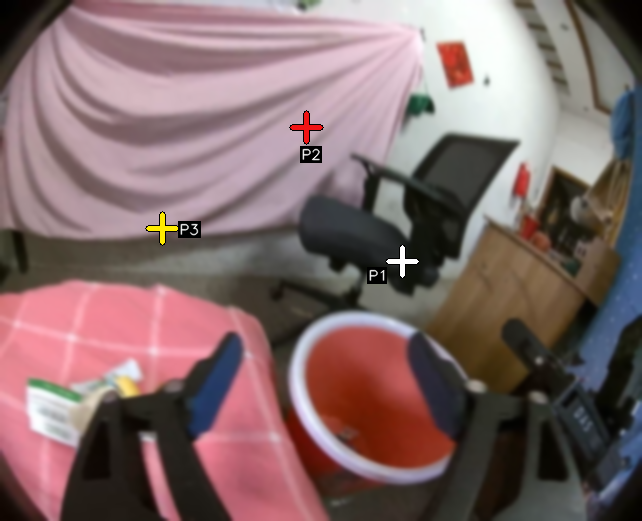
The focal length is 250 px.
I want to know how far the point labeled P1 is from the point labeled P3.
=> approx. 84.7cm
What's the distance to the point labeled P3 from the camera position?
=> approx. 79.0cm
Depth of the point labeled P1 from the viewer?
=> approx. 60.2cm
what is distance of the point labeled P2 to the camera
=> approx. 85.9cm
